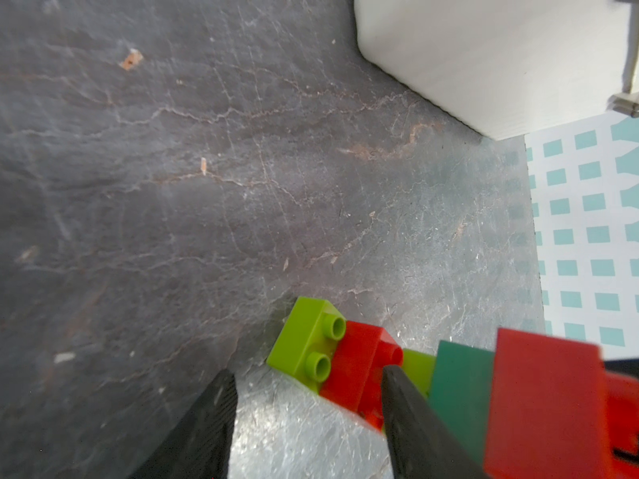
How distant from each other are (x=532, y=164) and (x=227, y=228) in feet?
2.453

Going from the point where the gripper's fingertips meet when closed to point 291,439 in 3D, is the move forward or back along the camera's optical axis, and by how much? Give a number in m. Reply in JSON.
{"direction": "forward", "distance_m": 0.025}

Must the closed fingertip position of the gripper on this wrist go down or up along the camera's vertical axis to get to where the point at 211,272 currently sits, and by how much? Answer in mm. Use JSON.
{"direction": "up", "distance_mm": 37}

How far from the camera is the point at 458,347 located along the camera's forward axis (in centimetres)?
8.5

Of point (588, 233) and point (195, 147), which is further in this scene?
point (588, 233)

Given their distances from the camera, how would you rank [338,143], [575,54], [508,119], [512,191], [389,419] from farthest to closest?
1. [512,191]
2. [508,119]
3. [575,54]
4. [338,143]
5. [389,419]

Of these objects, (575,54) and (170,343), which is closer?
(170,343)

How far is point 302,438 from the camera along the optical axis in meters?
0.126

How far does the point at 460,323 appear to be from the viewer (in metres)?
0.265

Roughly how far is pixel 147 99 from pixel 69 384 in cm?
8.7

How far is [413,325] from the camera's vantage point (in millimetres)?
204

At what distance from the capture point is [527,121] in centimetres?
30.4

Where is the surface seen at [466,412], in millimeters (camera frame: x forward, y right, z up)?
(74, 39, -43)

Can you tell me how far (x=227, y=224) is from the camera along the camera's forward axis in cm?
10.8

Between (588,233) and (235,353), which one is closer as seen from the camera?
(235,353)

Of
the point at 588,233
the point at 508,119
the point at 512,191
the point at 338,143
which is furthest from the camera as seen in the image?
the point at 588,233

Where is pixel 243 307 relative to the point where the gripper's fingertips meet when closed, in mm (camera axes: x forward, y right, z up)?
(14, -26, 22)

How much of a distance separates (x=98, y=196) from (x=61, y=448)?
0.066 m

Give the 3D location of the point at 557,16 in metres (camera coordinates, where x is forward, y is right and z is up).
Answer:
(0.152, 0.130, 0.115)

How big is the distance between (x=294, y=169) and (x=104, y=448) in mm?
120

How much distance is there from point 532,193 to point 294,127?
2.271 ft

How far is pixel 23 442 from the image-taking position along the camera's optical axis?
65 millimetres

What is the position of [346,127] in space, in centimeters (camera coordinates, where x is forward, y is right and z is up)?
(16.7, 1.6, 6.6)

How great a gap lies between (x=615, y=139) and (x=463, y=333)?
1.881 ft

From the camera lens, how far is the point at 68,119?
75 mm

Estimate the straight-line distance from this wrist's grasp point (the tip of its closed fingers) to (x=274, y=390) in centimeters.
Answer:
2.9

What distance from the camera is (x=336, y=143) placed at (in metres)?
0.159
